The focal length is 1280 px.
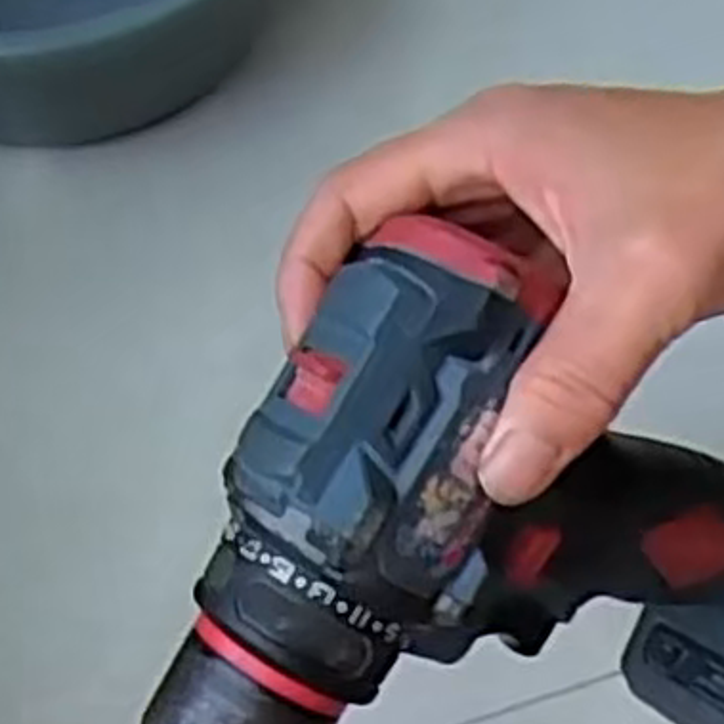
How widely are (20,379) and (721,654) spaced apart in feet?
1.158

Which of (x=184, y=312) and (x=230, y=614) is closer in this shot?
(x=230, y=614)

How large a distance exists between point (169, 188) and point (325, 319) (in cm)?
37.7

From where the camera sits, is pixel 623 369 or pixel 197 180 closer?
pixel 623 369

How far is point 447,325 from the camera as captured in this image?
0.269 meters

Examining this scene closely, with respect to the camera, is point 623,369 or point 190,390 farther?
point 190,390

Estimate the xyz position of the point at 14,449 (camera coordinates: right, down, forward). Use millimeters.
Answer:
(-158, 40, 578)

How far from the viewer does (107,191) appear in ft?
2.100

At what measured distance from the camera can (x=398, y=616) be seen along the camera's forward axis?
0.278 meters

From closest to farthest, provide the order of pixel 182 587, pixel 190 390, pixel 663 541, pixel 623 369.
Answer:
pixel 623 369 → pixel 663 541 → pixel 182 587 → pixel 190 390

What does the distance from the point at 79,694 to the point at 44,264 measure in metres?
0.224

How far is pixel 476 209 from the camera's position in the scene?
303 millimetres

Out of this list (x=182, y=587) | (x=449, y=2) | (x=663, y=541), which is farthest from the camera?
(x=449, y=2)

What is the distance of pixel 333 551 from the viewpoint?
264mm

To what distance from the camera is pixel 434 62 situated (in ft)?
2.370

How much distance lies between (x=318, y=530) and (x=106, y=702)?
26.3cm

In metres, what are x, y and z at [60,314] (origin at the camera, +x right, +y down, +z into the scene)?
(-0.146, -0.023, 0.613)

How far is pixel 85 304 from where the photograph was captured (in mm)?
615

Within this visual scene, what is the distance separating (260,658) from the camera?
274 mm

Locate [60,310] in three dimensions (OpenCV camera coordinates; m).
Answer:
(-0.147, -0.025, 0.615)

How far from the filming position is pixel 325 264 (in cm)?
30.0

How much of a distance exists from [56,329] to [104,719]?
0.652ft

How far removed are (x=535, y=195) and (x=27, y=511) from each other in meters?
0.348
